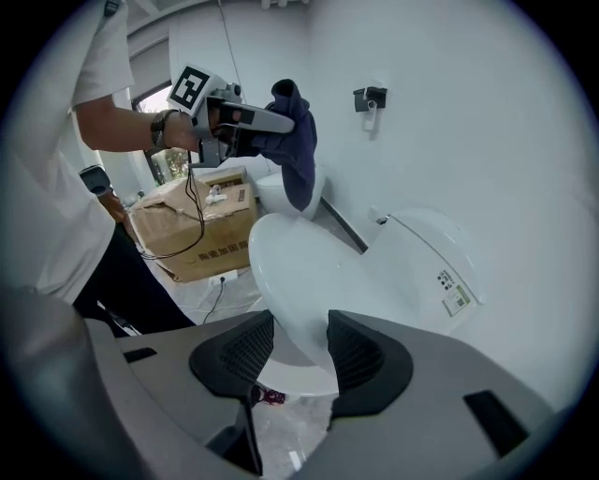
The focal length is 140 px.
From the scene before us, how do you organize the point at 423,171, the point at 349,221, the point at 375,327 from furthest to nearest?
the point at 349,221
the point at 423,171
the point at 375,327

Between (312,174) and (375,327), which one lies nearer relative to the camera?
(375,327)

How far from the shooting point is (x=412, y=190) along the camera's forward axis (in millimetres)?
561

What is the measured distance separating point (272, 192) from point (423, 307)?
124.1 centimetres

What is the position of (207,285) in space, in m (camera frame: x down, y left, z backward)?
(0.309, 0.689, -0.902)

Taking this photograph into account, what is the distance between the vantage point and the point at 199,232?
73.1cm

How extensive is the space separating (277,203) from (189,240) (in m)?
0.789

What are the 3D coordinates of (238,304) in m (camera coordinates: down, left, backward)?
(0.386, 0.400, -0.811)

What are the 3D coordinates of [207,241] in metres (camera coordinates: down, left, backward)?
(-0.011, 0.586, -0.785)

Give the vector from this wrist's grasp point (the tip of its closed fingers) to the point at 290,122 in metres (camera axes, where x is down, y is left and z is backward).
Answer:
(-0.217, 0.008, -0.051)

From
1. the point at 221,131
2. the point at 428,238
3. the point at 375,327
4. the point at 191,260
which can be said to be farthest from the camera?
the point at 191,260

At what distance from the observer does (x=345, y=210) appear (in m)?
1.256

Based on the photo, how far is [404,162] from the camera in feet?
1.805

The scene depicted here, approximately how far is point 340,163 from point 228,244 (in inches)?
43.44

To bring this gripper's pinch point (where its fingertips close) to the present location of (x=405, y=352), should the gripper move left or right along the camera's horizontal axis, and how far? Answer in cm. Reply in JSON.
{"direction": "right", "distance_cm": 4.9}

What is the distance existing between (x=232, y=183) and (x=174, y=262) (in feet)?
2.675

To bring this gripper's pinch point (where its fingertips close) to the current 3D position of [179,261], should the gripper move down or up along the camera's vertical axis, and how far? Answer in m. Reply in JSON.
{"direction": "down", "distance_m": 0.069}

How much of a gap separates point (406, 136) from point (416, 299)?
0.704 meters

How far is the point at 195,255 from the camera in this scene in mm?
806

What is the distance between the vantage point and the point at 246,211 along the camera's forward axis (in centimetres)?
77.8

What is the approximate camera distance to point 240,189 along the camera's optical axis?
3.430ft

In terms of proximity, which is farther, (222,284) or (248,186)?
(248,186)

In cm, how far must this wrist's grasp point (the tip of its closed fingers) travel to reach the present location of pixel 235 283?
95.8

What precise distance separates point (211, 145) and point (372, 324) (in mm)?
275

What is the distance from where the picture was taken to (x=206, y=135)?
0.149m

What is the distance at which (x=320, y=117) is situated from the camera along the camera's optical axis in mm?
1173

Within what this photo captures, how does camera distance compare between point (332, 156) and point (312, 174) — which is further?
point (332, 156)
